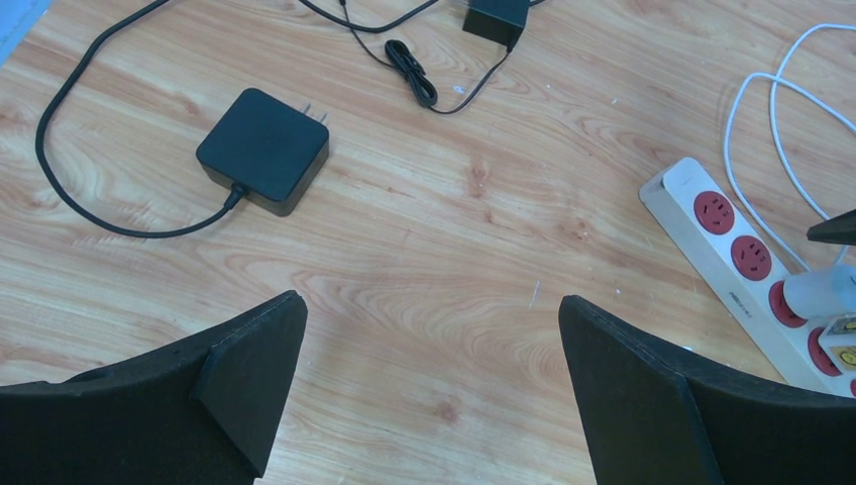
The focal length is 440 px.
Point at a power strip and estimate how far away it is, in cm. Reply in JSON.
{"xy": [712, 232], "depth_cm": 33.6}
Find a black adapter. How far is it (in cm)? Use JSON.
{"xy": [262, 151], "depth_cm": 27.1}
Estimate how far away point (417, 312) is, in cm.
29.7
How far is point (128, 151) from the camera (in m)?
0.283
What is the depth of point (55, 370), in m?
0.241
